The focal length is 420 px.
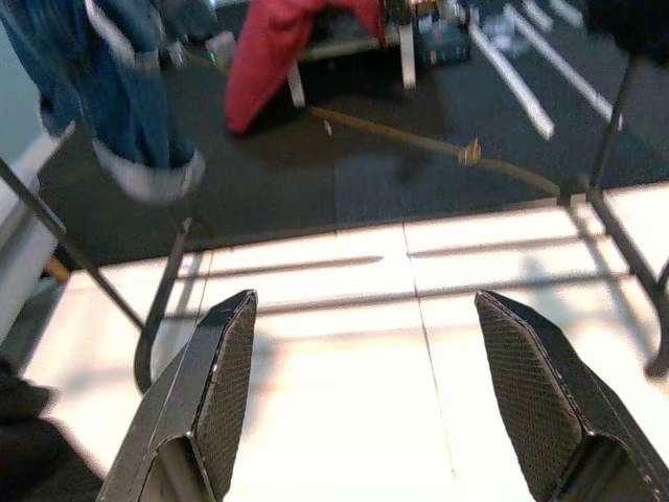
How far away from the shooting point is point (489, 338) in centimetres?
10.8

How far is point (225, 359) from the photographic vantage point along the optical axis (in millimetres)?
84

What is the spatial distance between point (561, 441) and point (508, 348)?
0.025m

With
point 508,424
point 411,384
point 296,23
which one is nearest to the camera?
point 508,424

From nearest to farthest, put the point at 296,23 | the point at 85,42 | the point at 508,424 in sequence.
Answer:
the point at 508,424 → the point at 85,42 → the point at 296,23

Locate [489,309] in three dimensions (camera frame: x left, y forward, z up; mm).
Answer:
(-40, 107, -16)

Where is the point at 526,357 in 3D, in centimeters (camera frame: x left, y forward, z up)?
(-4.0, 8.7, -2.3)

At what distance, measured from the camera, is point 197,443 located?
0.226 ft

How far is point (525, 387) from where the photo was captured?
0.086m

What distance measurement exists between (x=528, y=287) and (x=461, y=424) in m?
0.338

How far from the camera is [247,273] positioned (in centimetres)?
105.5

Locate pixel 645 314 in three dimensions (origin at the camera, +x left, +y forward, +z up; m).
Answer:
(-0.636, 0.853, -0.141)

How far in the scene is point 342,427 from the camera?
78.6 cm

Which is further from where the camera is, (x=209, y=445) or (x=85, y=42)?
(x=85, y=42)

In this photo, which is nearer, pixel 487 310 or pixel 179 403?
pixel 179 403

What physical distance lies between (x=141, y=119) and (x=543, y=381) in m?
0.417

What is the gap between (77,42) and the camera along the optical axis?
1.194 feet

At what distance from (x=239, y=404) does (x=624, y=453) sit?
69mm

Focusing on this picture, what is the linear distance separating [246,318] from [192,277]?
3.409 feet

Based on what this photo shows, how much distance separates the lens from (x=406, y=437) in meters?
0.759

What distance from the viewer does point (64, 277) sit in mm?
1144

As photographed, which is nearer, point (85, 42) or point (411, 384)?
point (85, 42)

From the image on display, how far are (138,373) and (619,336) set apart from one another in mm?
957
